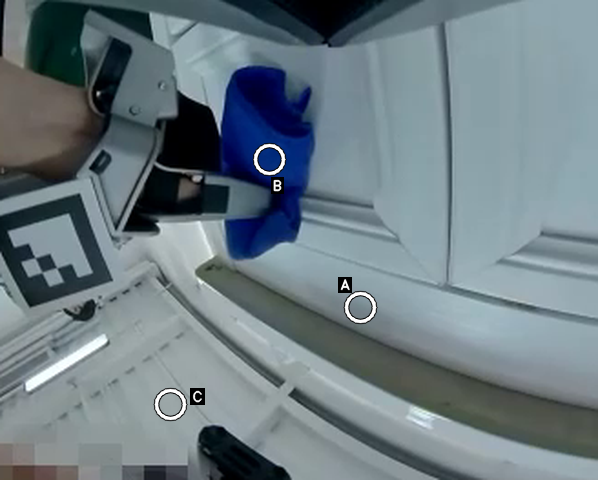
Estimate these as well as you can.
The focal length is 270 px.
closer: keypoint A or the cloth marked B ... cloth marked B
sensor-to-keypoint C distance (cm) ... 252.8
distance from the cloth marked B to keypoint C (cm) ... 313.7
